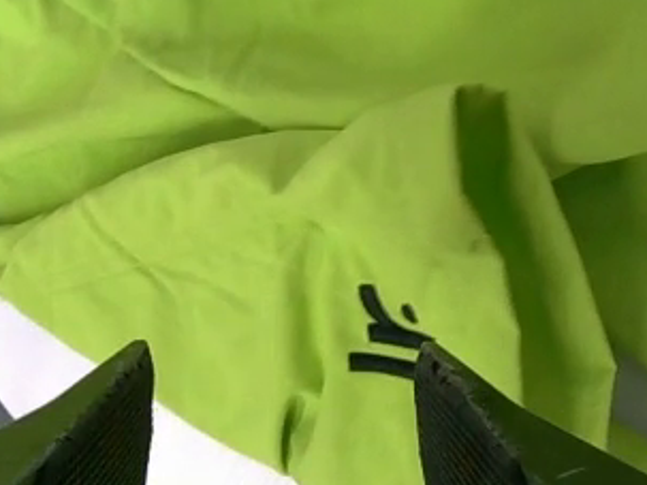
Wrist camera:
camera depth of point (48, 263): 33 centimeters
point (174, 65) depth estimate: 29 centimeters
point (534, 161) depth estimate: 21 centimeters
